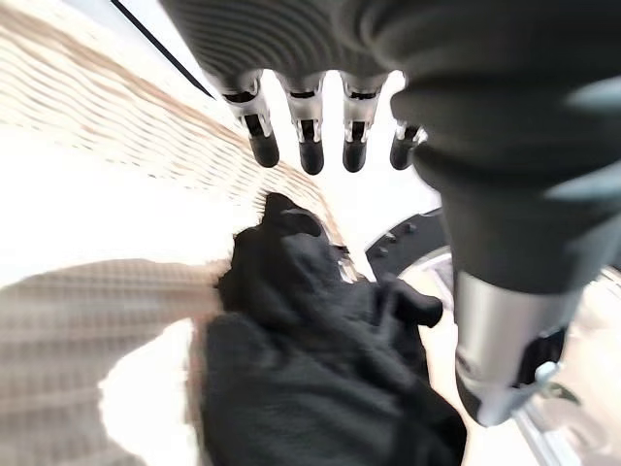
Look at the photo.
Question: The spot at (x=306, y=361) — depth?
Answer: About 15.1 centimetres from the camera.

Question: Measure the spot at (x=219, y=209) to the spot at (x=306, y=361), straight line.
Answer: It's about 15.4 centimetres.

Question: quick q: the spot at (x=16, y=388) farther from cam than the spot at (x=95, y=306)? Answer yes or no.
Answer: no

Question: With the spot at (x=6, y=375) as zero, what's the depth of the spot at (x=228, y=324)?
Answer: That's about 5.9 centimetres.

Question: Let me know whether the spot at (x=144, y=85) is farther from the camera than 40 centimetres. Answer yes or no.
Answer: no

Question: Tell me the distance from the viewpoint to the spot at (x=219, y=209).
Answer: Maybe 25.2 centimetres.

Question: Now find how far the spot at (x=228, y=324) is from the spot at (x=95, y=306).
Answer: About 6.5 centimetres apart.

